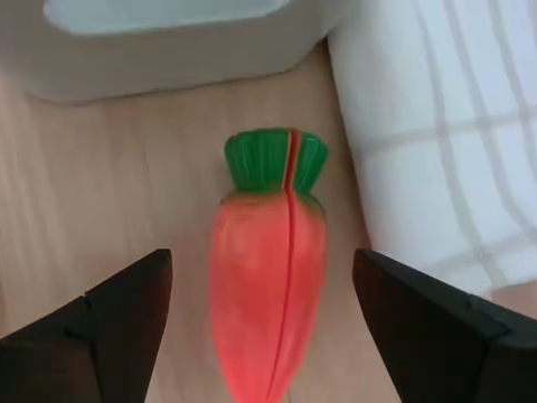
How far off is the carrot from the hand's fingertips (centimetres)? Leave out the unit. 0.8
